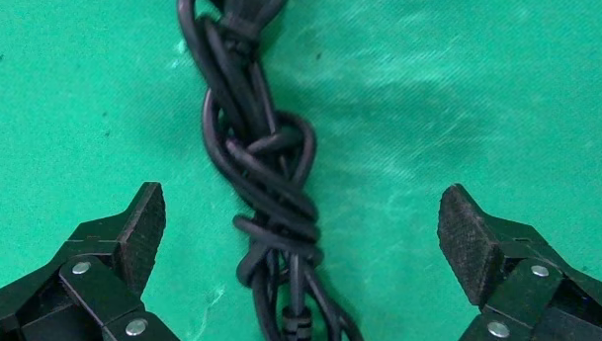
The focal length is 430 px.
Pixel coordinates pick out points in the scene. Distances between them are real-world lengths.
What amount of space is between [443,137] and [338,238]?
0.185 ft

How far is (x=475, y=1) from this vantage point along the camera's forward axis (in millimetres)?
154

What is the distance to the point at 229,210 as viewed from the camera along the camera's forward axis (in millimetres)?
177

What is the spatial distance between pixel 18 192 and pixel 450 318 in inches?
7.60

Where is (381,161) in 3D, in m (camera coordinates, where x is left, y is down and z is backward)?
(-0.031, -0.003, -0.168)

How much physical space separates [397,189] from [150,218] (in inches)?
3.66

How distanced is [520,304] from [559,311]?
18 mm

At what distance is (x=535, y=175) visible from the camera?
0.546 ft

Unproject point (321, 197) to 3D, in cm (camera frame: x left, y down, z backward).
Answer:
(-0.8, 1.1, -17.3)

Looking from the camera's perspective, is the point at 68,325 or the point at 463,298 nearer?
the point at 68,325

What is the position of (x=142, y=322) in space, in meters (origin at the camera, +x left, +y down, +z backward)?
(0.032, 0.031, -0.085)

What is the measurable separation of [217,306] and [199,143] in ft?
0.238

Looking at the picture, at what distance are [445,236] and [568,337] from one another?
0.053 meters

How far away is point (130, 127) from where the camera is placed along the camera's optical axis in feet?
0.562

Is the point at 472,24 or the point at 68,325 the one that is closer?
the point at 68,325

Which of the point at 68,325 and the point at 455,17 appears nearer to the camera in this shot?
the point at 68,325

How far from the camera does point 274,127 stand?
0.503 feet

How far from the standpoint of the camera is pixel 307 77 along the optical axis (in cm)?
16.3

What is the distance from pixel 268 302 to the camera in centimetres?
16.4

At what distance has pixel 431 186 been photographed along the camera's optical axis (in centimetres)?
16.9

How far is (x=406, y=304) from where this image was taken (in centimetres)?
18.1
